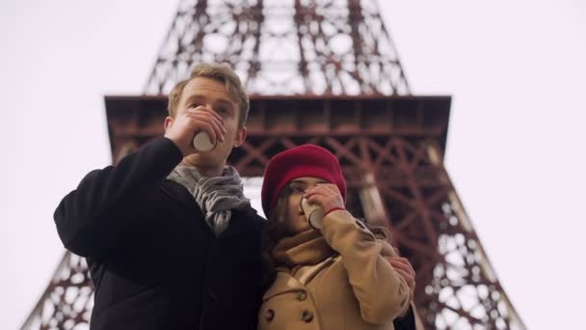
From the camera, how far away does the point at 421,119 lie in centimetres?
1015

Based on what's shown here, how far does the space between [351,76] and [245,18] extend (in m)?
3.98

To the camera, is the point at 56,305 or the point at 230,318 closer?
the point at 230,318

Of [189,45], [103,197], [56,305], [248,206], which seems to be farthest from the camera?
[189,45]

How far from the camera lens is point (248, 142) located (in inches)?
393

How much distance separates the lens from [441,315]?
731 centimetres

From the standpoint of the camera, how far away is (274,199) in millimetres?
1980

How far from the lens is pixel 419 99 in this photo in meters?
10.2

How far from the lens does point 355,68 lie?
469 inches

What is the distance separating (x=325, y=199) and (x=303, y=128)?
27.2ft

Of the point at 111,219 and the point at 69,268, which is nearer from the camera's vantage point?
the point at 111,219

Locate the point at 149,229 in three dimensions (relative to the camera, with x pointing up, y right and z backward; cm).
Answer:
(-18, -41, -160)

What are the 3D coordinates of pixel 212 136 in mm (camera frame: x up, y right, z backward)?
(80, -227, -1574)

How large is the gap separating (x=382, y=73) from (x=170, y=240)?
1031cm

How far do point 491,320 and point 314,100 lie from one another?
4829 millimetres

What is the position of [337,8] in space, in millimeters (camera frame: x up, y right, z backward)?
(3965, 1135, -14148)

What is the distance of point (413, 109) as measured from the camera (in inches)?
404

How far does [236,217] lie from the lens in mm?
1779

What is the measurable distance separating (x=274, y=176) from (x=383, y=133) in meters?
8.12

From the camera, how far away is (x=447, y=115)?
403 inches

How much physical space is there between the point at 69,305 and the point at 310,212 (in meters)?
6.45

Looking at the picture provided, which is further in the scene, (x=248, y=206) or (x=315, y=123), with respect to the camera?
(x=315, y=123)

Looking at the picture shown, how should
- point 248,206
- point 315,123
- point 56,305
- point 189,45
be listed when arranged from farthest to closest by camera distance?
point 189,45 → point 315,123 → point 56,305 → point 248,206
